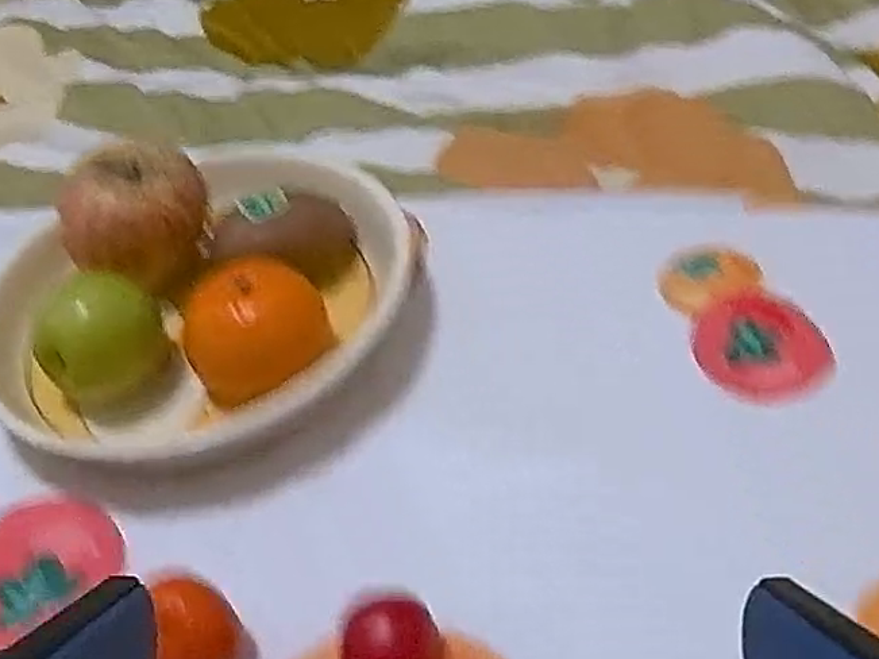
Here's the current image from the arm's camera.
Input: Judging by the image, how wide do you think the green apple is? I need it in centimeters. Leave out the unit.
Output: 5.2
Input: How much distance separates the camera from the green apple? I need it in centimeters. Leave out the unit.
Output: 38.2
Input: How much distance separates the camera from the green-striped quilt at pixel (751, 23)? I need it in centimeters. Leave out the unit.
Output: 87.4
